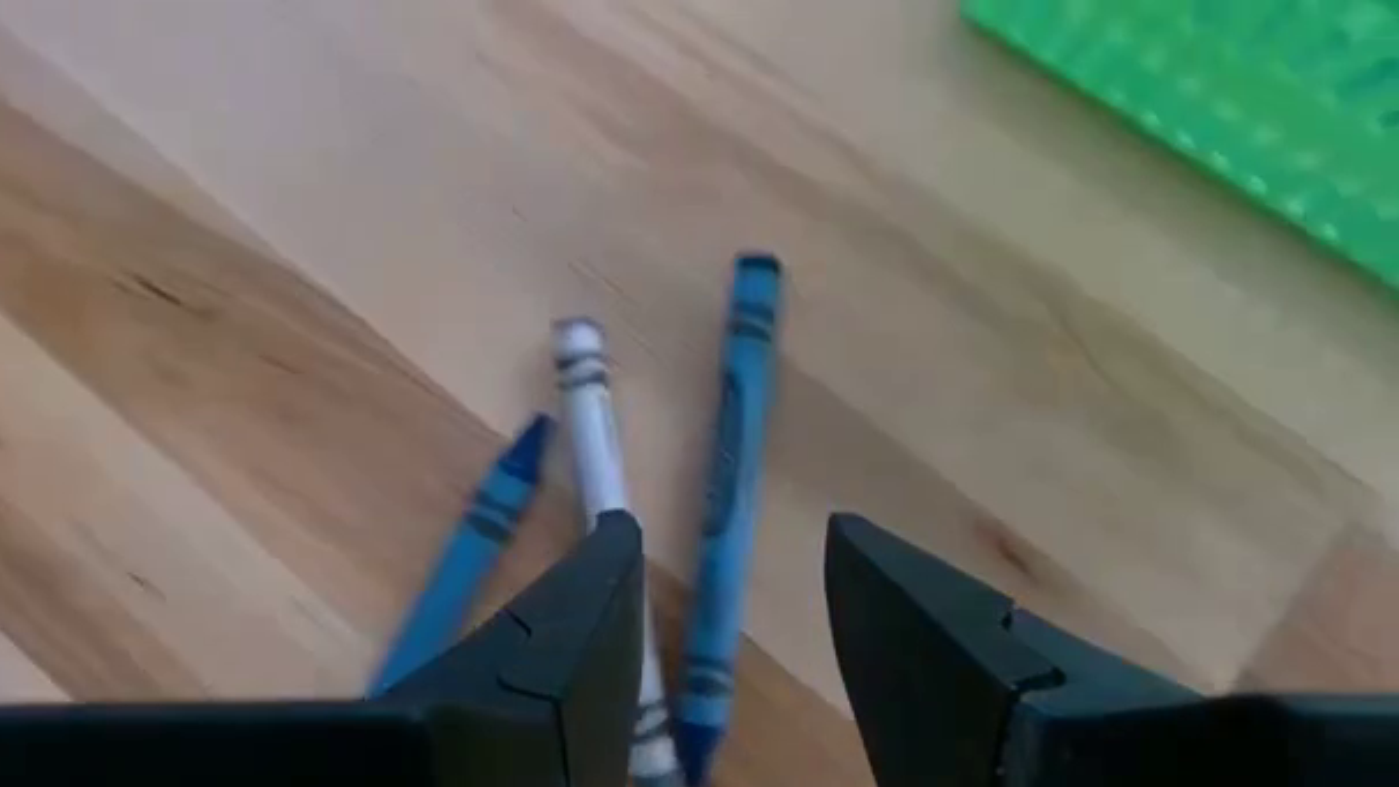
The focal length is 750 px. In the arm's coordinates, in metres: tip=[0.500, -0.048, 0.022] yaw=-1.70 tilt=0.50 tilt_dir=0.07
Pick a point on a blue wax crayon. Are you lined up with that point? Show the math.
Blue wax crayon: pixel (432, 624)
Where the gripper would land: (749, 538)
Gap right in the picture ≈ -0.056 m
Gap up in the picture ≈ -0.016 m
Picture right, in the arm's axes = (cos(yaw), sin(yaw)) = (cos(-1.70), sin(-1.70)) = (-0.129, -0.992)
Picture up, in the arm's axes = (-sin(yaw), cos(yaw)) = (0.992, -0.129)
Move = gap right · picture right + gap up · picture up = -0.056 · (-0.129, -0.992) + (-0.016) · (0.992, -0.129) = (-0.009, 0.058) m
Target = tip + move = (0.500, -0.048) + (-0.009, 0.058) = (0.491, 0.010) m
Length of the move = √((-0.009)² + 0.058²) = 0.059 m
Lined up (within 0.02 m)? 0.059 ≥ 0.02, so no
